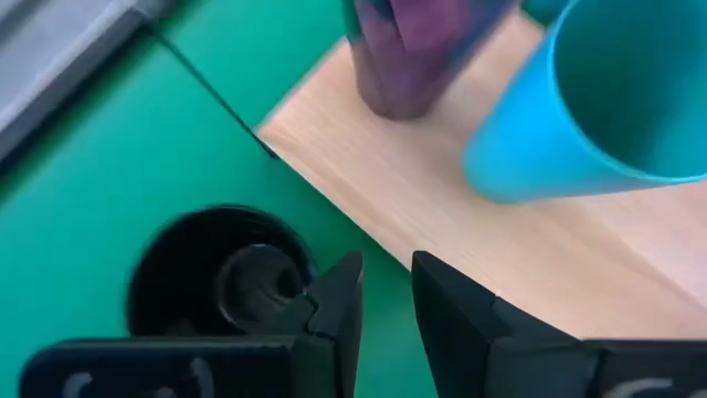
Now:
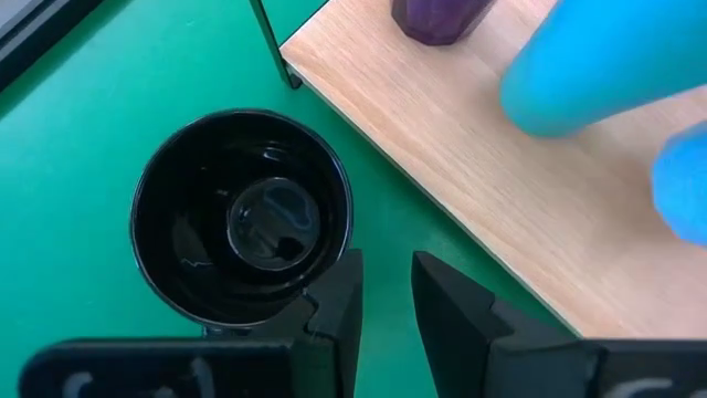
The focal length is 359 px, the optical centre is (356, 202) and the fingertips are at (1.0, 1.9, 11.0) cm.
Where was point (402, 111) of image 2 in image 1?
[370, 184]
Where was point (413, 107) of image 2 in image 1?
[381, 180]
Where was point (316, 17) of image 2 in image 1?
[289, 100]
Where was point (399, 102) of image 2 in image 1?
[367, 175]
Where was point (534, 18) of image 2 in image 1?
[492, 90]
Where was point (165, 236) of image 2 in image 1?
[157, 308]
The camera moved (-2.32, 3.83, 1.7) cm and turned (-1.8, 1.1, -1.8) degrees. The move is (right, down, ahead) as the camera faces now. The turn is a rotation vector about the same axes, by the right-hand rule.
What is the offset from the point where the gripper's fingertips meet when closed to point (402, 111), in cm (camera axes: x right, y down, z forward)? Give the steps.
Match in image 1: (370, 184)
Lens distortion: small
With the camera's turn undone = (370, 184) rotated by (1.8, -1.1, 1.8) degrees = (364, 173)
Shift in y = 173 - 111 = 62 px
Pixels from centre = 173 - 202 = -29 px
Depth = (focal length * move down - pixels from centre * move ahead) / shift = (359 * 3.83 - (-29) * 1.7) / 62 = (1374.97 - (-49.3)) / 62 = 1424.27 / 62 = 23.0 cm
Right of the camera = (x - centre x) * depth / focal length = (402 - 356) * 23.0 / 359 = 2.9 cm
Down from the camera = (y - centre y) * depth / focal length = (111 - 202) * 23.0 / 359 = -5.8 cm
Offset = (right, down, depth) - fingertips = (2.9, -5.8, 23.0) - (1.0, 1.9, 11.0) = (1.9, -7.7, 12.0) cm
Is that point where the fingertips would close? no
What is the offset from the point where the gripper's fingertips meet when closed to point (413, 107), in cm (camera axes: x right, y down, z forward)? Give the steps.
Match in image 1: (381, 180)
Lens distortion: small
With the camera's turn undone = (381, 180) rotated by (1.8, -1.1, 1.8) degrees = (375, 169)
Shift in y = 169 - 107 = 62 px
Pixels from centre = 169 - 202 = -33 px
Depth = (focal length * move down - pixels from centre * move ahead) / shift = (359 * 3.83 - (-33) * 1.7) / 62 = (1374.97 - (-56.1)) / 62 = 1431.07 / 62 = 23.1 cm
Right of the camera = (x - centre x) * depth / focal length = (413 - 356) * 23.1 / 359 = 3.7 cm
Down from the camera = (y - centre y) * depth / focal length = (107 - 202) * 23.1 / 359 = -6.1 cm
Offset = (right, down, depth) - fingertips = (3.7, -6.1, 23.1) - (1.0, 1.9, 11.0) = (2.7, -8.0, 12.1) cm
Is that point where the fingertips would close? no
